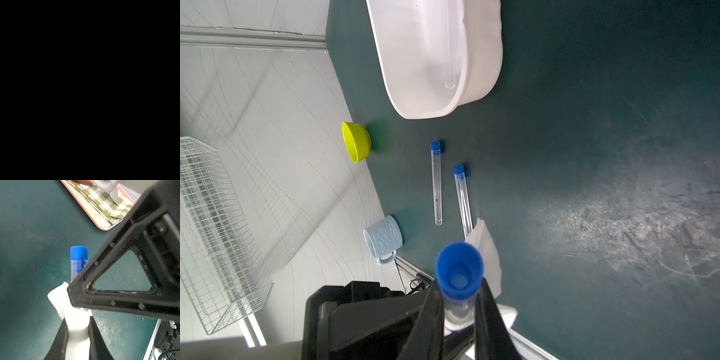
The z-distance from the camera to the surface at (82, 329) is 0.084 m.
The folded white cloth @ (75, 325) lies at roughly 0.083 m from the camera.
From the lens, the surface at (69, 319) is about 0.085 m away.
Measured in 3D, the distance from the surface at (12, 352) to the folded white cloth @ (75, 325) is 0.167 m.
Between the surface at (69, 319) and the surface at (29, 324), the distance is 0.147 m.
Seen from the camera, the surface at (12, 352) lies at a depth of 0.162 m.
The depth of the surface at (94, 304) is 0.076 m.
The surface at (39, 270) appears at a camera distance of 0.216 m.
